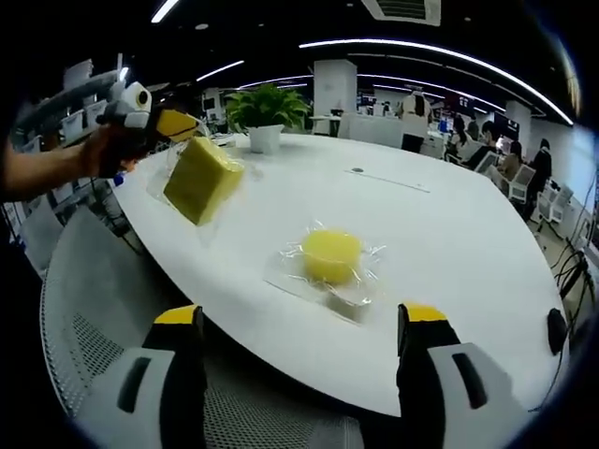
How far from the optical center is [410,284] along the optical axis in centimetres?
23.9

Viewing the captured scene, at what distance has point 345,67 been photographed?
3916mm

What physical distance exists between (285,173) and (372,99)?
5748 millimetres

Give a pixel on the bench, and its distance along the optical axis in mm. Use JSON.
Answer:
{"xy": [449, 243], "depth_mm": 303}

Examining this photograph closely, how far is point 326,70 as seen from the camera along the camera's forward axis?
4158 millimetres

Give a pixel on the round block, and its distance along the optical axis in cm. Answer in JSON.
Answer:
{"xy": [329, 254], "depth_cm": 24.3}

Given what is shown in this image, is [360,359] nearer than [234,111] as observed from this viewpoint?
Yes

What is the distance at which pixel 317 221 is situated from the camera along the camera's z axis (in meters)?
0.376

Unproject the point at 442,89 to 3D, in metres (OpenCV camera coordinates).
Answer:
(4.099, -3.852, 3.608)

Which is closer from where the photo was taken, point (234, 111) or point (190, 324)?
point (190, 324)

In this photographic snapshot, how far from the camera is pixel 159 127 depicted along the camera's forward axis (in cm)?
16.6

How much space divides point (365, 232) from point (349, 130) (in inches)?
42.49

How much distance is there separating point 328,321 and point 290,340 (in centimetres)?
4.8

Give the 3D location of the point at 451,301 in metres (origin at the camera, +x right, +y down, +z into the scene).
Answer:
(0.214, 0.113, 0.202)

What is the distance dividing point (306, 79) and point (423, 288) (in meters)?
6.075

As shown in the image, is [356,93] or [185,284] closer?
[185,284]

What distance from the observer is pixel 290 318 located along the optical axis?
21.1 cm

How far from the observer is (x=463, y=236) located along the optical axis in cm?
31.9

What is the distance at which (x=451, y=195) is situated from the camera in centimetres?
48.4

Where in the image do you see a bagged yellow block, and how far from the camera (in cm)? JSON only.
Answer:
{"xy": [201, 177], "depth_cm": 18.4}
